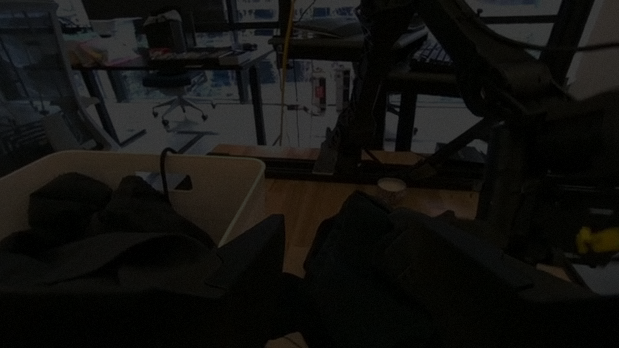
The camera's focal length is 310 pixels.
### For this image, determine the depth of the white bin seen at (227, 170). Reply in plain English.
From where the picture was taken, the white bin seen at (227, 170) is about 394 mm away.

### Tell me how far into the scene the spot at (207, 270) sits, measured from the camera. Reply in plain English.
The distance between the camera and the spot at (207, 270) comes out to 67 mm.

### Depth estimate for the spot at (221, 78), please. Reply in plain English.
The depth of the spot at (221, 78) is 3511 mm.

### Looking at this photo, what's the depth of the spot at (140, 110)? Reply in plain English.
The scene depth at the spot at (140, 110) is 3575 mm.

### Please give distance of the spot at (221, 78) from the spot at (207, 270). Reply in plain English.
A string stretched from the spot at (221, 78) to the spot at (207, 270) would measure 3760 mm.

